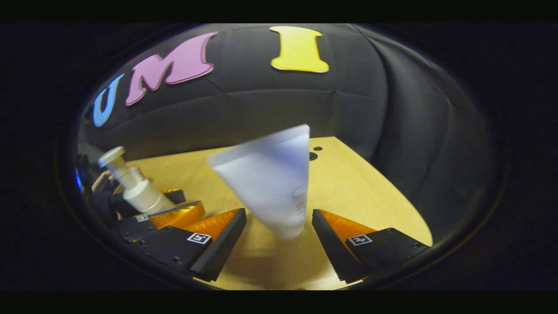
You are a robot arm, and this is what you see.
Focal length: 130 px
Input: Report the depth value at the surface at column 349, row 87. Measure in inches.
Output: 11.0
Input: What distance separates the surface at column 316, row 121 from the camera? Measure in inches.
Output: 14.9
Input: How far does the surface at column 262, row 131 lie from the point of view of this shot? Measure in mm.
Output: 391
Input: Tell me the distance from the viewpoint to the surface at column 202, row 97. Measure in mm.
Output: 256
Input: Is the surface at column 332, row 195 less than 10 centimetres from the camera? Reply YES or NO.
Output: NO
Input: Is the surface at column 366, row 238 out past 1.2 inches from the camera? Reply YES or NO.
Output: YES
